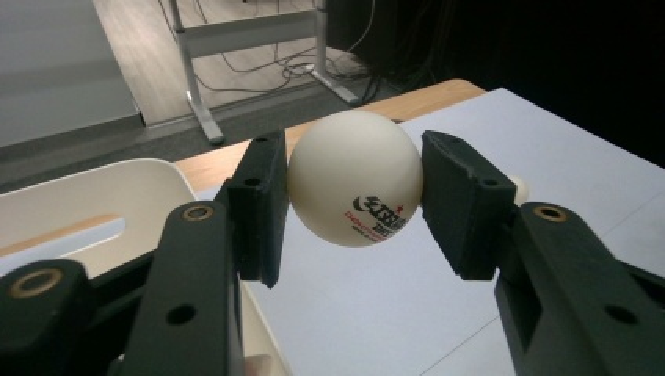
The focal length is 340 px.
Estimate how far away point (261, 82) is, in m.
2.134
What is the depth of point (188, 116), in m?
1.805
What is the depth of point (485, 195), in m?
0.081
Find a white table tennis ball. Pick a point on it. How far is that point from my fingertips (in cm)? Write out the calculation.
Where the fingertips would meet: pixel (347, 173), depth: about 10.8 cm
White table tennis ball: pixel (353, 176), depth: about 10.2 cm
Forward = object depth - fingertip depth = 10.2 - 10.8 = -0.6 cm
Right of the fingertips: about 0.2 cm
Down from the fingertips: about 0.1 cm
Distance = sqrt(forward^2 + right^2 + down^2) = sqrt((-0.6)^2 + 0.2^2 + 0.1^2) = 0.6 cm
